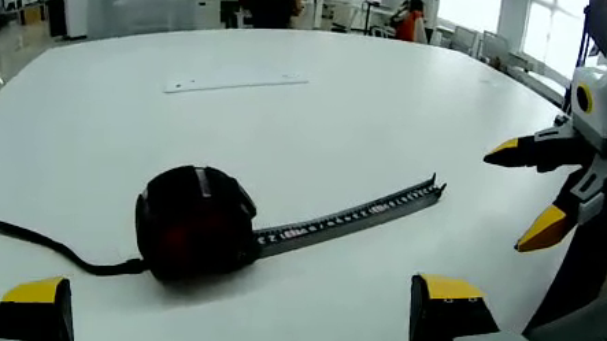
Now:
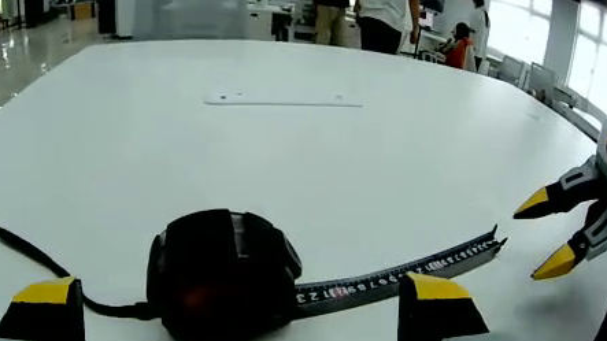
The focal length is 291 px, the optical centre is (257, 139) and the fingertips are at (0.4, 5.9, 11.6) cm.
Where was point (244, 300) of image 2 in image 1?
[215, 237]
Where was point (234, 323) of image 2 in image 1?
[210, 262]
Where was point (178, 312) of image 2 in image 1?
[164, 255]
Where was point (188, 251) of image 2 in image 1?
[166, 199]
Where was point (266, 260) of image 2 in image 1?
[226, 200]
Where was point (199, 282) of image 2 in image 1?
[177, 223]
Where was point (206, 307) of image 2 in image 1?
[186, 246]
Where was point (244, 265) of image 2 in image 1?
[209, 204]
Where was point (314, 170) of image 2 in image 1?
[266, 139]
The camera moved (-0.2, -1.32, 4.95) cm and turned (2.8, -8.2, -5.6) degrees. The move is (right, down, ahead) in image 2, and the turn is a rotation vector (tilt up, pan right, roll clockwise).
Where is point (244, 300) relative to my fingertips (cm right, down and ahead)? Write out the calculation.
Same point in image 1: (215, 237)
Lens distortion: too large to triangulate
Estimated depth ≈ 14.5 cm
Right of the camera ≈ -0.7 cm
Down from the camera ≈ 9.0 cm
Offset = (right, down, depth) - fingertips = (-0.7, 9.0, 14.5) - (0.4, 5.9, 11.6) = (-1.1, 3.1, 2.9) cm
Is that point where the fingertips would close? no
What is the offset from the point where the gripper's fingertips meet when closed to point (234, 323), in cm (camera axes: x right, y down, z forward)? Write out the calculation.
Same point in image 1: (210, 262)
Lens distortion: too large to triangulate
Estimated depth ≈ 15.4 cm
Right of the camera ≈ -1.4 cm
Down from the camera ≈ 11.4 cm
Offset = (right, down, depth) - fingertips = (-1.4, 11.4, 15.4) - (0.4, 5.9, 11.6) = (-1.8, 5.5, 3.8) cm
Is that point where the fingertips would close? no
